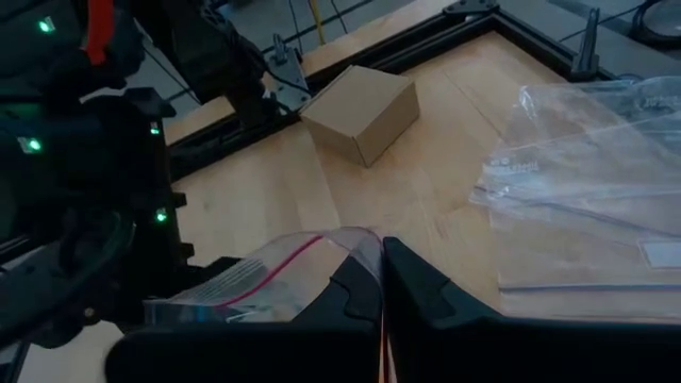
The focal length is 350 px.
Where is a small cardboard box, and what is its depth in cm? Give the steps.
Pixel: (363, 111)
Endpoints: (328, 146), (396, 75)
Size in the image = sqrt((396 - 328)^2 + (146 - 75)^2) = 98 px
Physical size ≈ 11.8 cm
Depth = focal length * physical size / size in the image = 350 * 11.8 / 98 = 42.1 cm
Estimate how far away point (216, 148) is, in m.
0.520
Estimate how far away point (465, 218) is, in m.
0.330
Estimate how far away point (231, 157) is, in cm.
52.3
